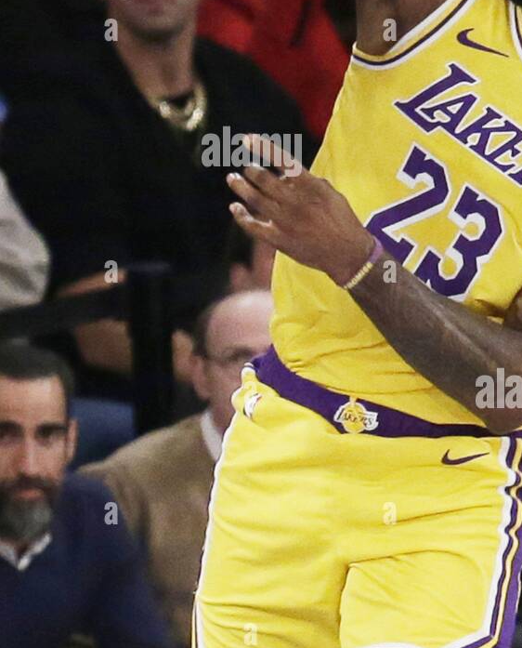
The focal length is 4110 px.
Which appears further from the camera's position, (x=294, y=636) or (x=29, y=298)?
(x=29, y=298)

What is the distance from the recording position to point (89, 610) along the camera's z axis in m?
9.56

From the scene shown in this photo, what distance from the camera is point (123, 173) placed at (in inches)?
402

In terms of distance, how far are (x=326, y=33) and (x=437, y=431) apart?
4106 millimetres

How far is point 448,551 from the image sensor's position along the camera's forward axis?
22.4ft

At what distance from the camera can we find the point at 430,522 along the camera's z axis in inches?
270

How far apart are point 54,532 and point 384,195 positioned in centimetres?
281

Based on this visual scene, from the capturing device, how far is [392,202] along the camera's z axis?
6951 mm

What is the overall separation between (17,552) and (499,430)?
2867mm

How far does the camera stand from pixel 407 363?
6.82 metres

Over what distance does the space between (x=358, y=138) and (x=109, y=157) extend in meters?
3.21

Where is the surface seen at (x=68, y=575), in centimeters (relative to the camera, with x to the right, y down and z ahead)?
(-45, 58, 955)

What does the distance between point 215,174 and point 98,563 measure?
1.31 m

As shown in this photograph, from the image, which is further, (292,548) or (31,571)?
(31,571)

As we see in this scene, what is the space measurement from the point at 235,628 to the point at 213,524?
27 centimetres

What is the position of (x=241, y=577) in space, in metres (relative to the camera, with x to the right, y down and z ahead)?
(-0.03, 0.44, 7.09)

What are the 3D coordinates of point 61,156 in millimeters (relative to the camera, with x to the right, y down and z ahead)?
(-492, -412, 10139)

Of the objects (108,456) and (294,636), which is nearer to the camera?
(294,636)

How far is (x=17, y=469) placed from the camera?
31.5 feet

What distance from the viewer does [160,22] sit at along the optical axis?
1032 cm

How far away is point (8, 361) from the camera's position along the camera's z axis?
9.72 meters
